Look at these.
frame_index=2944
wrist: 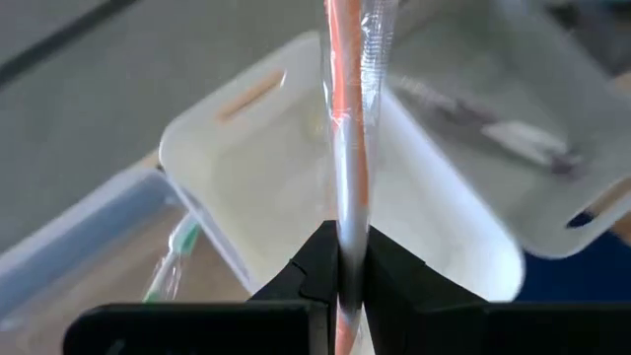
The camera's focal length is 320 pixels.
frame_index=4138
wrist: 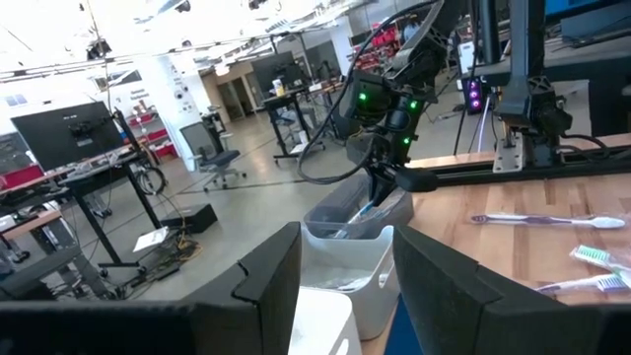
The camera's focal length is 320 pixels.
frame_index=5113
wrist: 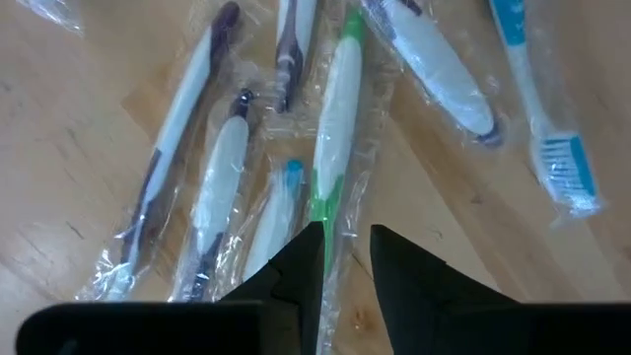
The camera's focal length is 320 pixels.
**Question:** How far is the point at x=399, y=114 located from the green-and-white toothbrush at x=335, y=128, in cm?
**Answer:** 2.7 cm.

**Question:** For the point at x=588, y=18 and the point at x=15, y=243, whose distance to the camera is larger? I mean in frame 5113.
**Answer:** The point at x=15, y=243.

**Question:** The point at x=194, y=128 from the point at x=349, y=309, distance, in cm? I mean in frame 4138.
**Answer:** 490.7 cm.

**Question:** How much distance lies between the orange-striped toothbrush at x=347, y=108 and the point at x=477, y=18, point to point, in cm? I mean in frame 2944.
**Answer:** 25.3 cm.

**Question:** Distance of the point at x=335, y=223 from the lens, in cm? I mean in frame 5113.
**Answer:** 14.1 cm.

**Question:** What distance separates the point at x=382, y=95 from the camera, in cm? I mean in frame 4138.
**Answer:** 49.2 cm.

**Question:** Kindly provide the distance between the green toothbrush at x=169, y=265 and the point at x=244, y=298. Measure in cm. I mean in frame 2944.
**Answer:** 6.2 cm.

